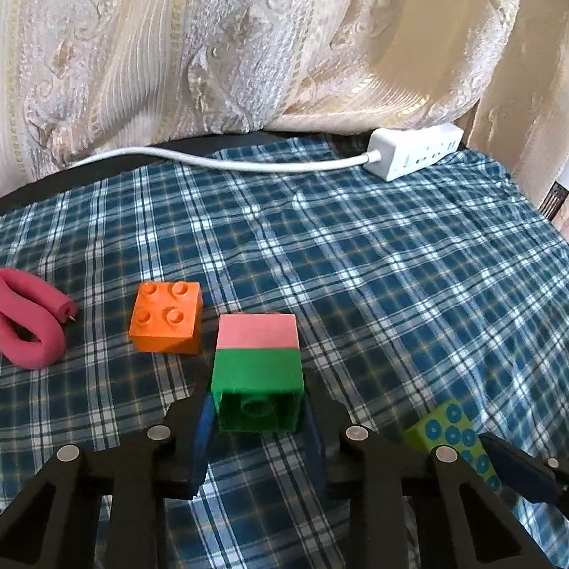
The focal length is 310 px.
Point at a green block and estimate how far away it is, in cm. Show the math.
Location: (256, 389)
Opposite edges: (210, 390), (303, 390)
Apparent size = 303 - 210 = 93 px
Actual size ~ 3.1 cm
Distance = focal length * actual size / apparent size = 310 * 3.1 / 93 = 10.3 cm
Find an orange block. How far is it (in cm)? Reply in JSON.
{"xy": [166, 323], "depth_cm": 13.5}
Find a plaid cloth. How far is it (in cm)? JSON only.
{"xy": [378, 277], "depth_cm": 17.8}
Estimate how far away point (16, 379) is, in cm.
12.7
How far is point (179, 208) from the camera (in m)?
0.21
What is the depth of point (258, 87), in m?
0.21
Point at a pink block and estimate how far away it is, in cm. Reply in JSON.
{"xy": [257, 330], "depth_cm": 11.9}
